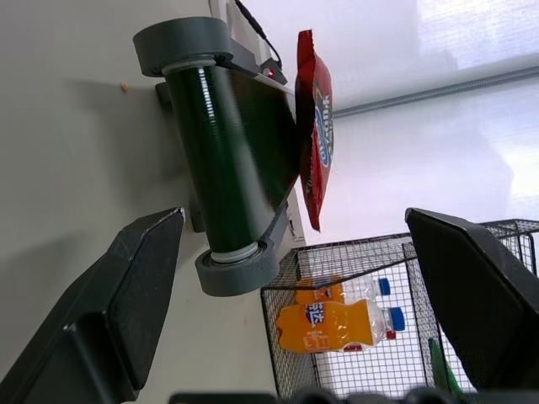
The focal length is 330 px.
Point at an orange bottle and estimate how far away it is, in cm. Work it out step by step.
Position in the image: (328, 326)
Edges: (338, 302), (343, 349)
Apparent size = √((343 - 338)² + (349 - 302)²) = 47 px
Real size ≈ 5.6 cm
Depth = focal length × real size / apparent size = 330 × 5.6 / 47 = 39.3 cm
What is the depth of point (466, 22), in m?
0.754
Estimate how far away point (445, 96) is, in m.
0.828
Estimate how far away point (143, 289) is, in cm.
7.2
